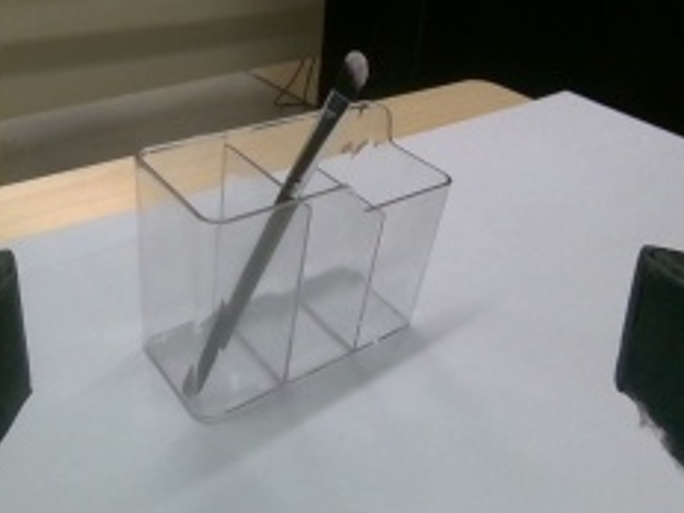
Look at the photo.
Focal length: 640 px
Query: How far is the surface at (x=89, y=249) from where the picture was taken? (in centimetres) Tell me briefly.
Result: Depth: 34.5 cm.
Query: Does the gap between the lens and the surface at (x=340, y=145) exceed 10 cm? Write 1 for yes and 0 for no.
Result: 1
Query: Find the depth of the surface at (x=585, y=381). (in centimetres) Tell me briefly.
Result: About 32.5 cm.
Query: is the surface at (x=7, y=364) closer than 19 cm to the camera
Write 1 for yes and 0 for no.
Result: 1
